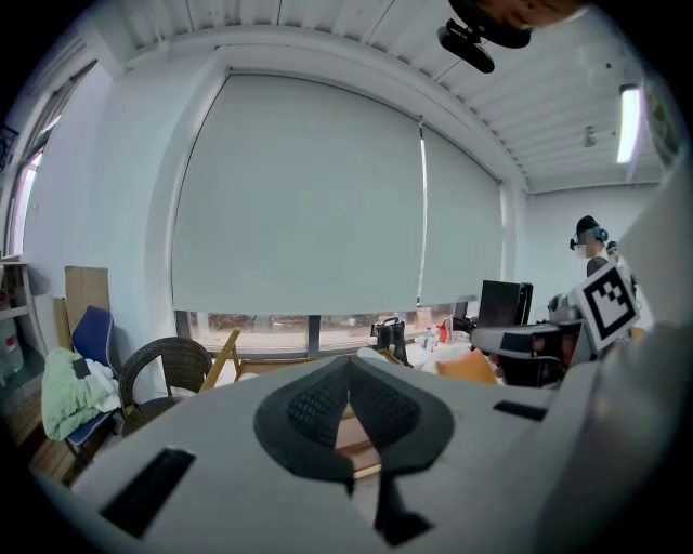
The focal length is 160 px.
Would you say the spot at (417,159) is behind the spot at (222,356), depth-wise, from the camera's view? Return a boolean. True
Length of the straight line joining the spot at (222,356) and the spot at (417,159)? ~1781 mm
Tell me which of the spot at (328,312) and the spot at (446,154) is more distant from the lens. The spot at (446,154) is more distant.
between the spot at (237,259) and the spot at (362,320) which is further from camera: It would be the spot at (362,320).
